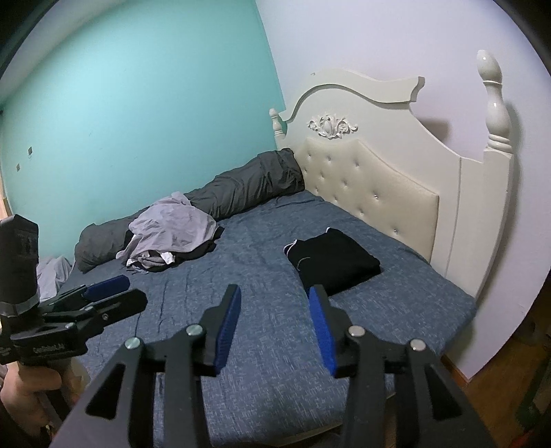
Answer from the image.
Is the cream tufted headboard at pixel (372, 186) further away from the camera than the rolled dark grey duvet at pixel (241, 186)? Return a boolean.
false
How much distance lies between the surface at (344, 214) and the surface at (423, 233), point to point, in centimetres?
42.1
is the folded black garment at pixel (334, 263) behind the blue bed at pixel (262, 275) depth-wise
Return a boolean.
false
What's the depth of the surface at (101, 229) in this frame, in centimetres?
120.5
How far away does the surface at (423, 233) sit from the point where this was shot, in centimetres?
52.9
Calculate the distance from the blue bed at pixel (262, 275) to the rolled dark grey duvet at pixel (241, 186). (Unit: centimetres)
72.7
